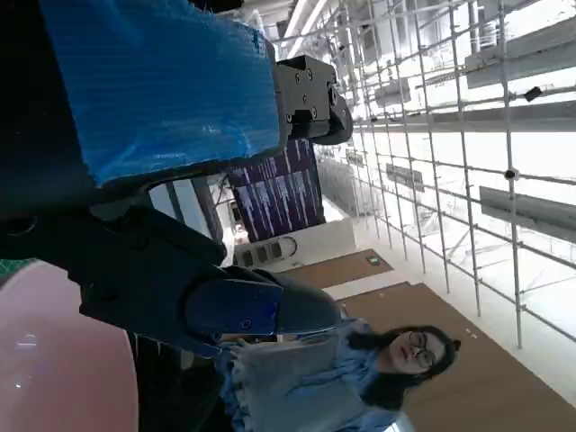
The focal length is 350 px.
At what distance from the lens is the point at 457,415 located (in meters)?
2.11

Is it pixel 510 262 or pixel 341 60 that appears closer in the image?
pixel 510 262

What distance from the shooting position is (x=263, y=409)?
1088 millimetres

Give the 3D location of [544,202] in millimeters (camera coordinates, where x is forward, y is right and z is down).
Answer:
(2654, 1961, -117)

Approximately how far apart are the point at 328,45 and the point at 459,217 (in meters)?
3.03

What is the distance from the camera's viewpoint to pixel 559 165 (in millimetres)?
2479

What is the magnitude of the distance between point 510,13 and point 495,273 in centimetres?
217.3

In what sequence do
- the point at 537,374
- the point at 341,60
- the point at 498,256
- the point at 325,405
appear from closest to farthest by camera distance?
the point at 325,405 < the point at 537,374 < the point at 498,256 < the point at 341,60

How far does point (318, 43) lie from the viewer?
5016mm

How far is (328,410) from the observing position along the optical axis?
1.09 metres

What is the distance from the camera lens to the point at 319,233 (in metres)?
4.76

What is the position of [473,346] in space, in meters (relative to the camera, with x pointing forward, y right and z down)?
(2.647, 1.415, 0.967)

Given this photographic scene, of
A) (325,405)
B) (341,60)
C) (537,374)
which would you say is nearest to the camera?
(325,405)

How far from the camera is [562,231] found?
2.56 metres

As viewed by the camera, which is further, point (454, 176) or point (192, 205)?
point (454, 176)

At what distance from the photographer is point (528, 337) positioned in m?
2.67

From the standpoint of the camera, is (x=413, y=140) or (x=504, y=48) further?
(x=413, y=140)

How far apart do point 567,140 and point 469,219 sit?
1261mm

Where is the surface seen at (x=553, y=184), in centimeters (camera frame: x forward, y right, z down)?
(256.3, 195.4, -25.2)

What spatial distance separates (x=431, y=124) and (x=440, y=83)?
0.44 meters

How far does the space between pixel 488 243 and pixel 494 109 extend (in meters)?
1.24

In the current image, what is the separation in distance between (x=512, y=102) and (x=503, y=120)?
0.17 m

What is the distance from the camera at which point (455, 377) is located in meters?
2.38
